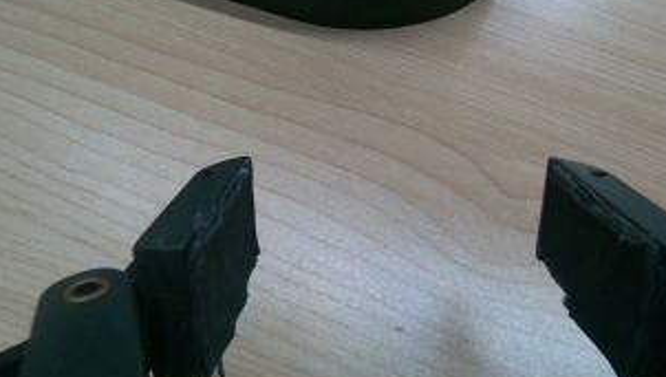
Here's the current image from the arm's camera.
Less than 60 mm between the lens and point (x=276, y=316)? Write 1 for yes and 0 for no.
0

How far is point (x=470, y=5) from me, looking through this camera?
approximately 195 mm

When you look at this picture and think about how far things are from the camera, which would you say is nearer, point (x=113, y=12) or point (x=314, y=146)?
point (x=314, y=146)

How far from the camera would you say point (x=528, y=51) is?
approximately 183 mm

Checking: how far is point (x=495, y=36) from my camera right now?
approximately 187 mm

